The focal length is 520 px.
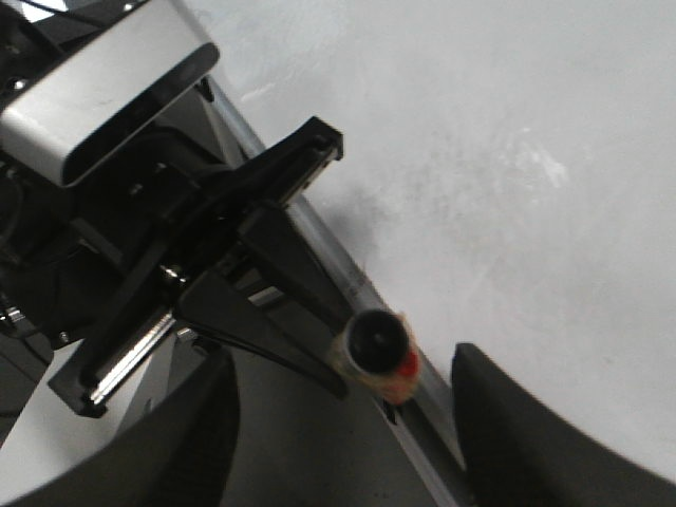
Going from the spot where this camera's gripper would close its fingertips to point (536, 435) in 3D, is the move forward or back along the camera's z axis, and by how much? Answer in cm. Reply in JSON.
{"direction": "back", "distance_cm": 4.3}

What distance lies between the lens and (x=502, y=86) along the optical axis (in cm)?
25.6

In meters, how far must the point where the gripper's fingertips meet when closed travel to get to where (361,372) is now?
0.027

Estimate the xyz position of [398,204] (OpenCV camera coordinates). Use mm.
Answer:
(33, -22, 300)

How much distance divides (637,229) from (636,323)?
3.6 centimetres

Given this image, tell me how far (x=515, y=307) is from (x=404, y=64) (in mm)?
162

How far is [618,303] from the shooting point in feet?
0.665

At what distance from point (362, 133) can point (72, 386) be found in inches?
8.75

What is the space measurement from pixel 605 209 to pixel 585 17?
0.283ft

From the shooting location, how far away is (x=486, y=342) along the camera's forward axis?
0.246 metres

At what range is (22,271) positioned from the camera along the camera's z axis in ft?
1.195

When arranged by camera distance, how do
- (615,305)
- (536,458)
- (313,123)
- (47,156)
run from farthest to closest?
(313,123) → (615,305) → (47,156) → (536,458)

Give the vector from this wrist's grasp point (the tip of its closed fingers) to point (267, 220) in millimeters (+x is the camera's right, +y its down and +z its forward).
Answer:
(-30, -40, 83)

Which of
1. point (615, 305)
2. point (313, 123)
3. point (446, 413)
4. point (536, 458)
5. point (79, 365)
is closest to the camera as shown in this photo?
point (536, 458)

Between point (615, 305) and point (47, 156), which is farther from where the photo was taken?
point (615, 305)

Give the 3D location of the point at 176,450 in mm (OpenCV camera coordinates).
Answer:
(-23, 29, 73)

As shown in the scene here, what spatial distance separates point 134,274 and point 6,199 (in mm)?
153

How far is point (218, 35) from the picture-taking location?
525mm

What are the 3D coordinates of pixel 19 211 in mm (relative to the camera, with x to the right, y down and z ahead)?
(-189, -18, 306)

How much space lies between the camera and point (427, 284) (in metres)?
0.277

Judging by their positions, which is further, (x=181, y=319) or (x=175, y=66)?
(x=181, y=319)

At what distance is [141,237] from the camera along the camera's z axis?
19.3 cm

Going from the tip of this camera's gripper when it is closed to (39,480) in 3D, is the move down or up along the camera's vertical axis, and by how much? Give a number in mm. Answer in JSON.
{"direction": "down", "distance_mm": 158}

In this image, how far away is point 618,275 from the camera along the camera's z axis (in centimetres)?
20.4

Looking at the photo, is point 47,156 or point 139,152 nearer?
point 47,156

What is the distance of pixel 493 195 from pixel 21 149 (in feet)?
0.636

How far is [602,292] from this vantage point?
0.208m
